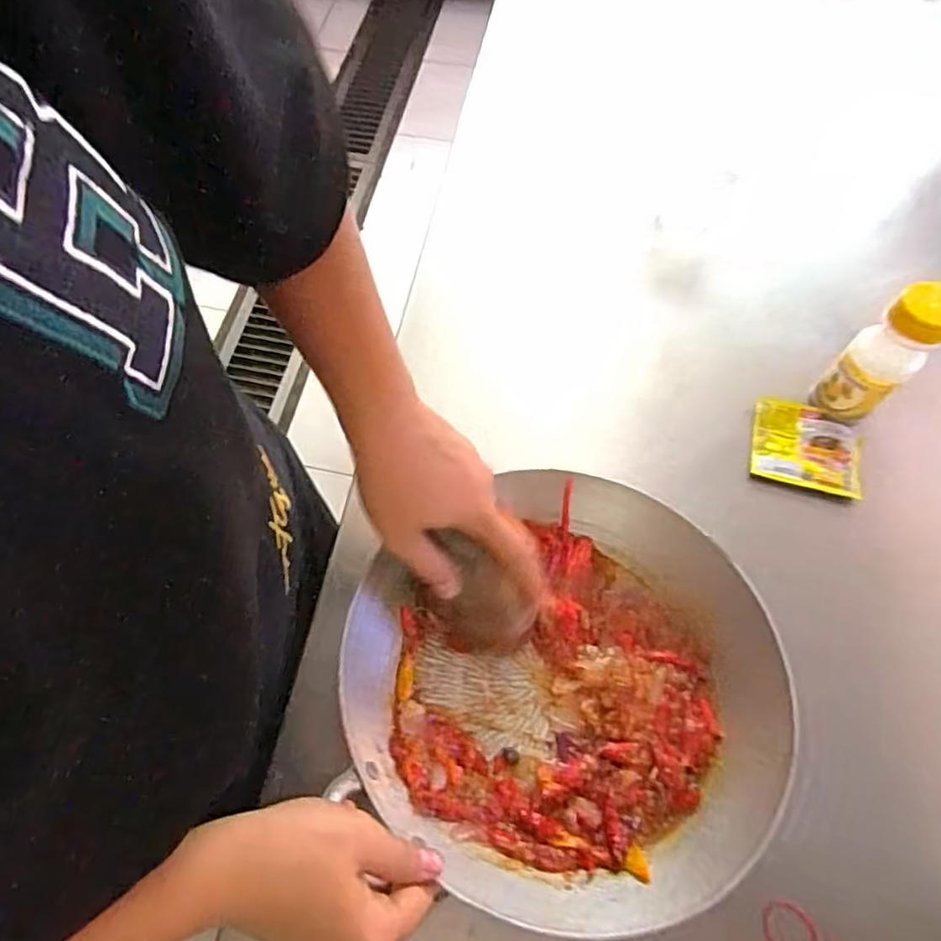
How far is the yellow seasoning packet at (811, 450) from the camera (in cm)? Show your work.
Edge pixels: (749, 450), (860, 450)
Physical span ≈ 9.4 cm
Apparent span = 860 − 749 = 111 px
Focal length ≈ 660 px
Depth = focal length × physical span / apparent span = 660 × 9.4 / 111 = 55.9 cm
